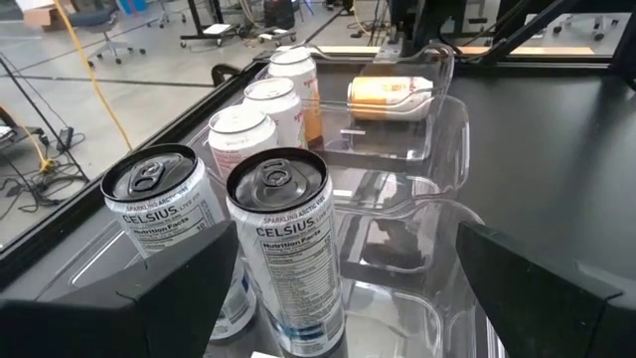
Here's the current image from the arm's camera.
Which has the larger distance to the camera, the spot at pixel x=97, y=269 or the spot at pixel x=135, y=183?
The spot at pixel x=97, y=269.

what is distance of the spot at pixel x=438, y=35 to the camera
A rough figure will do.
63 cm.

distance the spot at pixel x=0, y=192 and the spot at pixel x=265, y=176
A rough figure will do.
289 cm.

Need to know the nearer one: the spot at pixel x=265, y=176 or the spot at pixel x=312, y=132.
The spot at pixel x=265, y=176.

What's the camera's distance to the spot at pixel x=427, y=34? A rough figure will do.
62 cm.

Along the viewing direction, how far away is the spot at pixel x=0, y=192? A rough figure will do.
213 cm.

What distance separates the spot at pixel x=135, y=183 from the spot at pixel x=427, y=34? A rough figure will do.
61 cm.

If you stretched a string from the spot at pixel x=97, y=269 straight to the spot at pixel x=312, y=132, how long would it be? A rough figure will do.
30 cm.

